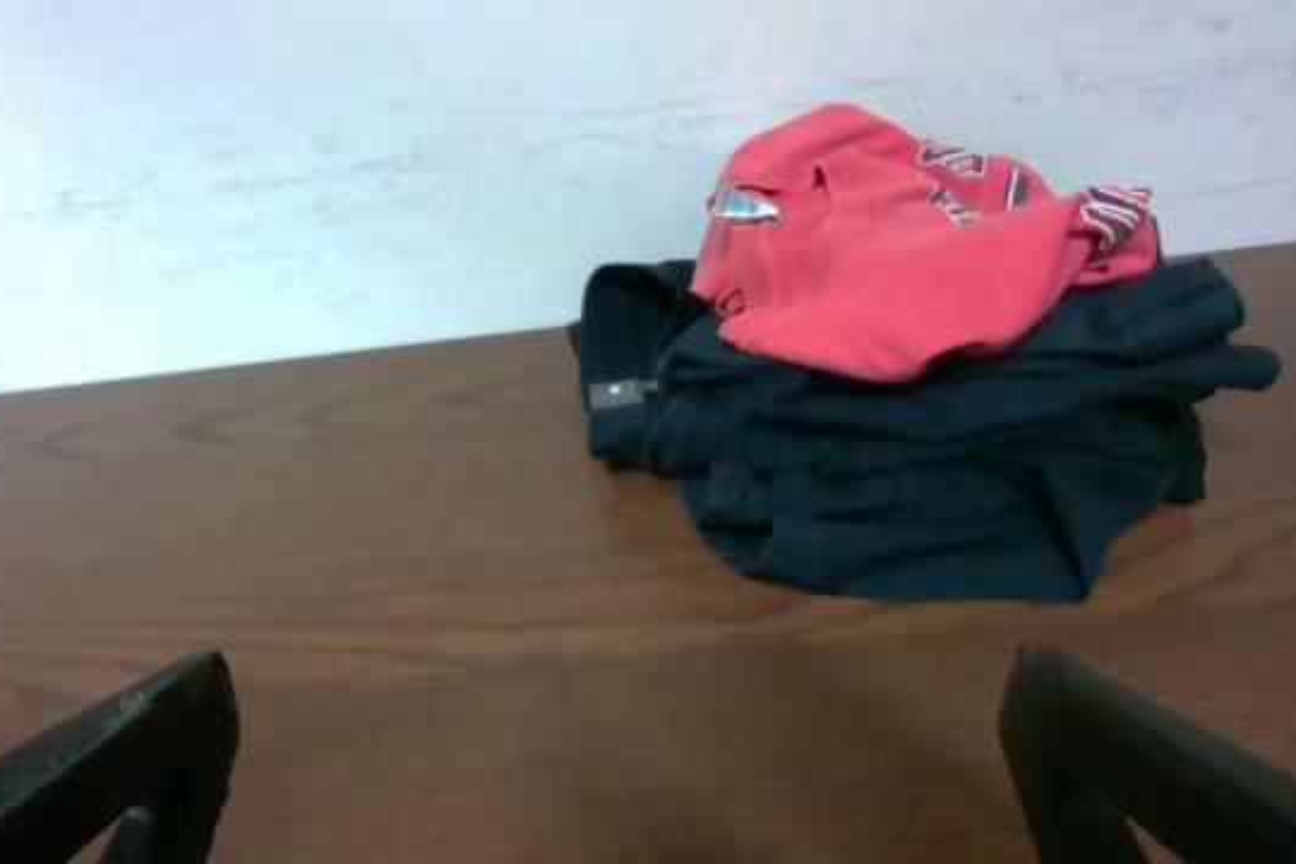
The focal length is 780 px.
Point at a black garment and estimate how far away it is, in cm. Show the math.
Position in the image: (951, 483)
Opposite edges: (592, 432), (1199, 429)
Size in the image = √((1199 − 592)² + (432 − 429)²) = 607 px
Physical size ≈ 28.4 cm
Depth = focal length × physical size / size in the image = 780 × 28.4 / 607 = 36.5 cm
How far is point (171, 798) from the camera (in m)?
0.083
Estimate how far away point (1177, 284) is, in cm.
33.0
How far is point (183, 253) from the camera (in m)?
0.598
